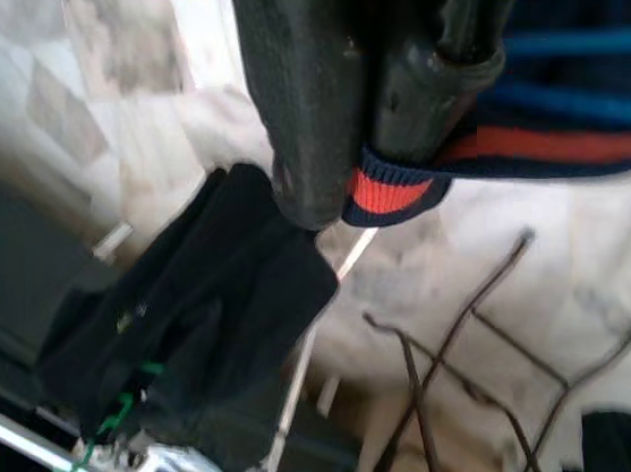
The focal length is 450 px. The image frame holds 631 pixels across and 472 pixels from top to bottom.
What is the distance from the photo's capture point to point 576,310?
1.117 metres

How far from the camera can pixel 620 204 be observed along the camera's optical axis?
912mm

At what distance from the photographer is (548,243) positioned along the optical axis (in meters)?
1.019

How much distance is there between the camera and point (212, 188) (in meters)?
0.930

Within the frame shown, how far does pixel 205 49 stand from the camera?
3.274 ft

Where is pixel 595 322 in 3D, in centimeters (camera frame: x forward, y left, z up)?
(112.2, -71.7, -22.1)

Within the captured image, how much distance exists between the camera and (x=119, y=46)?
3.502ft

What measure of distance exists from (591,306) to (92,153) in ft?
4.639

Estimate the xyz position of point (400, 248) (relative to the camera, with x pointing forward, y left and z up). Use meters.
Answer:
(1.168, -0.221, -0.032)

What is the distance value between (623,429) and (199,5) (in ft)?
3.406

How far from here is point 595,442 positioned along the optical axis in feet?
1.869

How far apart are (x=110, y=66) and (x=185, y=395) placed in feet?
2.829

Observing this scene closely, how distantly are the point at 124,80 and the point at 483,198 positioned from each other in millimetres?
901

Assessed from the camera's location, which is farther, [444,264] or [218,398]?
[444,264]

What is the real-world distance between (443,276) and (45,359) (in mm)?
894

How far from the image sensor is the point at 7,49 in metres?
1.182

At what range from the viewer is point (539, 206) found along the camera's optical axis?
0.968 meters

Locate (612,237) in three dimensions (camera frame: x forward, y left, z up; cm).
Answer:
(96.0, -65.0, -0.2)

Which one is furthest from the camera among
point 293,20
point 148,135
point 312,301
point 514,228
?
point 148,135

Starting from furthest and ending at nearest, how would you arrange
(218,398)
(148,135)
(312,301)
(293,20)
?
(148,135)
(312,301)
(218,398)
(293,20)

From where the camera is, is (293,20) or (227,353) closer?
(293,20)

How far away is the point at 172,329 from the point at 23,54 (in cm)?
93.8

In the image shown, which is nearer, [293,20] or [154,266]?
[293,20]
